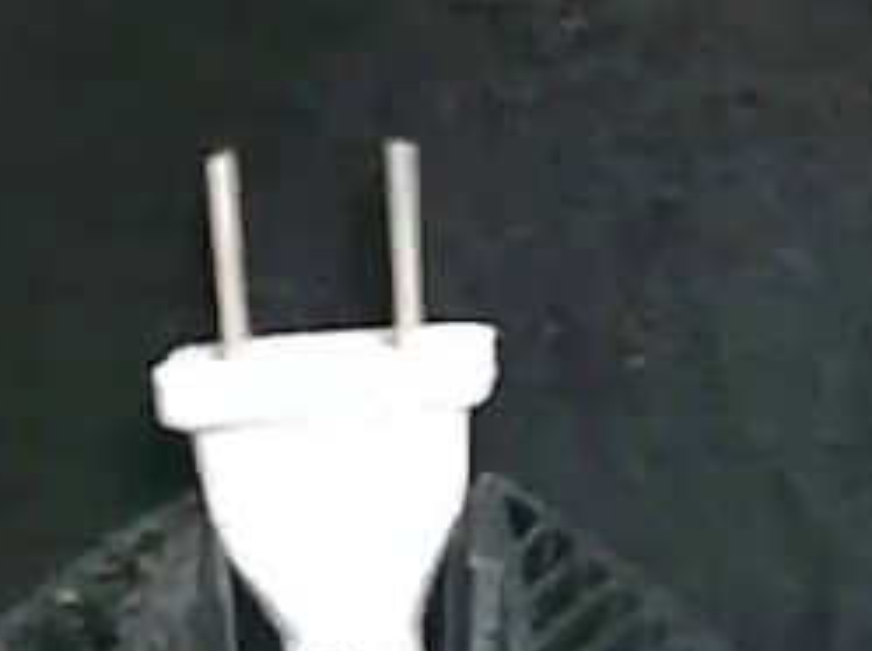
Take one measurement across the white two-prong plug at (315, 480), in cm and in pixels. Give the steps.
Real span: about 2.0 cm
Opposite edges: (197, 462), (460, 504)
Apparent span = sqrt((460 - 197)^2 + (504 - 462)^2) = 266 px
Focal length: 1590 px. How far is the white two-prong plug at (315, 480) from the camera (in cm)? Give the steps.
Depth = focal length * real span / apparent span = 1590 * 2.0 / 266 = 12.0 cm
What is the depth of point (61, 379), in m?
0.123
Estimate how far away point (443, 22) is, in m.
0.120
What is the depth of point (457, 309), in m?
0.124
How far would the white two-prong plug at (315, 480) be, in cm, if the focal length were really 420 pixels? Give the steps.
Depth = focal length * real span / apparent span = 420 * 2.0 / 266 = 3.2 cm
